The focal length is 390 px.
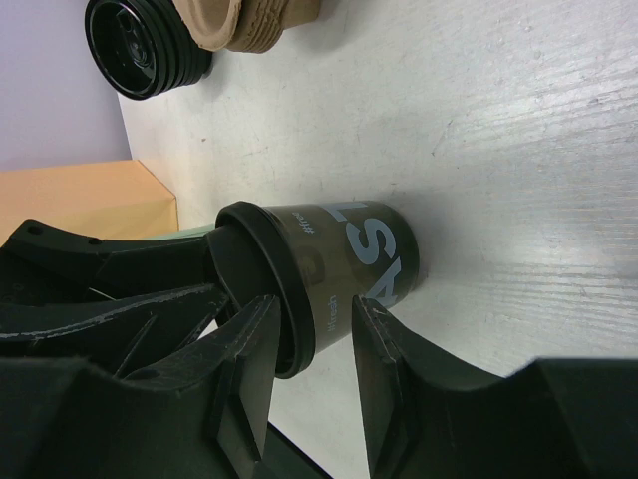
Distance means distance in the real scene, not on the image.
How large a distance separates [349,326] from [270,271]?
0.05 m

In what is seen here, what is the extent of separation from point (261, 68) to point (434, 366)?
0.988ft

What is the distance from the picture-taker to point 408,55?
204 mm

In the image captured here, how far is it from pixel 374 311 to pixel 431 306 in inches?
4.74

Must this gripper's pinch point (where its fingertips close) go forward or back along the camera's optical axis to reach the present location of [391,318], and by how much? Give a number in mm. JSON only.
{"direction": "back", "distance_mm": 36}

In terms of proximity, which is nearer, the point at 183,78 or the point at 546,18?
the point at 546,18

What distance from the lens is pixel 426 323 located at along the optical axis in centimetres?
23.4

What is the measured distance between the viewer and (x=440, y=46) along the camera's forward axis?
188mm

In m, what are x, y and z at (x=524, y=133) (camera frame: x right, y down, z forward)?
(0.088, -0.045, 0.165)

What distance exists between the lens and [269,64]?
31.0 cm

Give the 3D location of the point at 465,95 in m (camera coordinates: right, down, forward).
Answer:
(0.070, -0.067, 0.184)

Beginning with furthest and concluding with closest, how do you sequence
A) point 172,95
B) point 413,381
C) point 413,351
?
point 172,95, point 413,351, point 413,381

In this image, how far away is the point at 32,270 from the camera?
0.22 meters

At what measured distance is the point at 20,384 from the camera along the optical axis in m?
0.03

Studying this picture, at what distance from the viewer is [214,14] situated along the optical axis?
9.03 inches

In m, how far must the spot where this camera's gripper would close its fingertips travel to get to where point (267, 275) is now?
0.02

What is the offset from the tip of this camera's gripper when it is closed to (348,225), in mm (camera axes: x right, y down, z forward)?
(18, -25, 46)

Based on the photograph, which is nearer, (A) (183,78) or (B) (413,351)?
(B) (413,351)

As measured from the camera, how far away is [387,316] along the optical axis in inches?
4.53

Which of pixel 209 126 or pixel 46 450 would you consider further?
pixel 209 126

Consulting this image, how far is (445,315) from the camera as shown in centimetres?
22.1

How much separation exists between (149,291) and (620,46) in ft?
0.82

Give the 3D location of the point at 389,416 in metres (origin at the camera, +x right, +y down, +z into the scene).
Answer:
(0.015, 0.037, 0.080)

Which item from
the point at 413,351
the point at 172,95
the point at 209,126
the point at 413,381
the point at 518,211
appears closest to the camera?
the point at 413,381

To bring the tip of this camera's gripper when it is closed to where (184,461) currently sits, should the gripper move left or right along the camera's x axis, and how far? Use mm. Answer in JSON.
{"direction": "left", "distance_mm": 17}

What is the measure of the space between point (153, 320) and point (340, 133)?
161 millimetres

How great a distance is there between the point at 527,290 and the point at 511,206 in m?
0.04
